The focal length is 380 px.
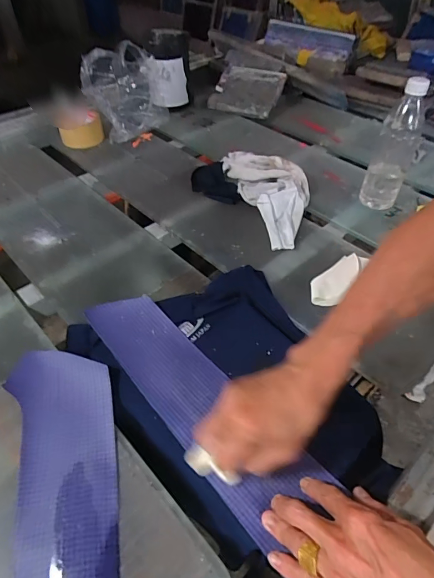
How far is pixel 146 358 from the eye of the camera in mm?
455

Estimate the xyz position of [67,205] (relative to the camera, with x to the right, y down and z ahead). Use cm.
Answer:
(-27.0, -15.1, 68.8)

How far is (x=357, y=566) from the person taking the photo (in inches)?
10.43

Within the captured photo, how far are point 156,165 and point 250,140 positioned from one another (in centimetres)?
22.8

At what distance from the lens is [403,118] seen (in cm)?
57.5

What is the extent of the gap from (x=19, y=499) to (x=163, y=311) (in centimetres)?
24.9

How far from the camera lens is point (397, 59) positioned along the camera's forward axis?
108.2 centimetres

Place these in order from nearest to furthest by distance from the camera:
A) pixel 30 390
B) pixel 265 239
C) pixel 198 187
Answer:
pixel 30 390 < pixel 265 239 < pixel 198 187

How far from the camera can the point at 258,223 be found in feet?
2.129

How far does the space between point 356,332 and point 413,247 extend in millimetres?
93

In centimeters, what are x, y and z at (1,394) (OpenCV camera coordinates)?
(-23.9, 11.8, 42.2)

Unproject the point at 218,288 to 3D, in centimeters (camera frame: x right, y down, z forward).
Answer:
(0.2, 0.0, 53.6)

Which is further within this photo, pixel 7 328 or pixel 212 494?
pixel 7 328

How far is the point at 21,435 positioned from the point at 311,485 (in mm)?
295

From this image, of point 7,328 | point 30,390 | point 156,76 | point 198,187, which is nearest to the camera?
point 30,390

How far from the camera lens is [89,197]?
717 millimetres

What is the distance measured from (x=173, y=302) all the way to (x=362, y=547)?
0.339 meters

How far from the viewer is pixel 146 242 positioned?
0.616m

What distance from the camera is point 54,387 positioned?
0.427 m

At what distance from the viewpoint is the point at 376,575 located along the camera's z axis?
26.0 cm

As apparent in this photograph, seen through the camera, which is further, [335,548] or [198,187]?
[198,187]

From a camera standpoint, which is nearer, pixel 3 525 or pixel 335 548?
pixel 335 548

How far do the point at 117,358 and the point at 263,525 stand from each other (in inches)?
9.32
